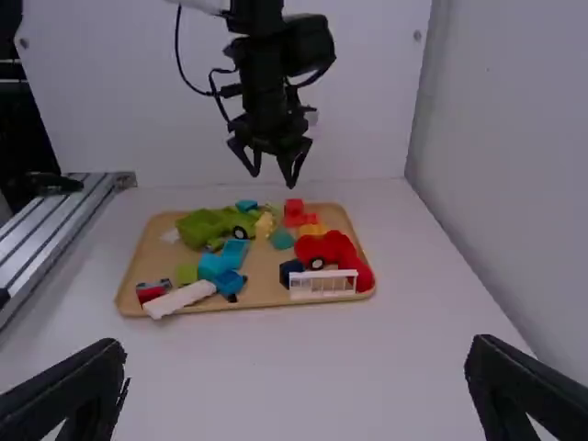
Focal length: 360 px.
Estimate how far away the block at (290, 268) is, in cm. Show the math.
Actual size ≈ 4.0 cm
Edge pixels: (280, 281), (297, 260)
Size in the image = √((297 - 280)² + (281 - 260)²) = 27 px
Distance = focal length · actual size / size in the image = 360 · 4.0 / 27 = 53.3 cm
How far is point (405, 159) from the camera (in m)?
0.841
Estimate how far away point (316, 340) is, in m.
0.464
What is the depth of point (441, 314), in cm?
50.1
